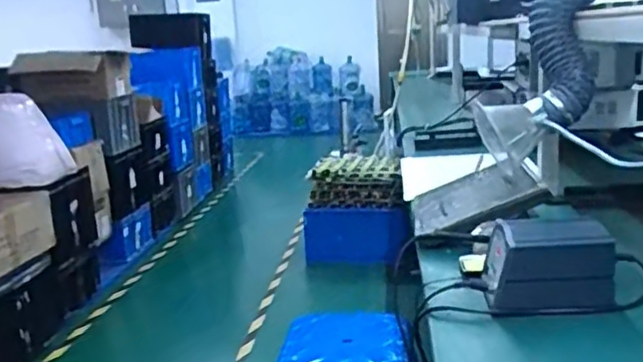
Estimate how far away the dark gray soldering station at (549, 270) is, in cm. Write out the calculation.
Endpoints: (485, 263), (616, 263)
Real span ≈ 19.0 cm
Span in the image = 616 − 485 = 131 px
Focal length ≈ 640 px
Distance = focal length × real span ÷ span in the image = 640 × 19.0 ÷ 131 = 92.8 cm
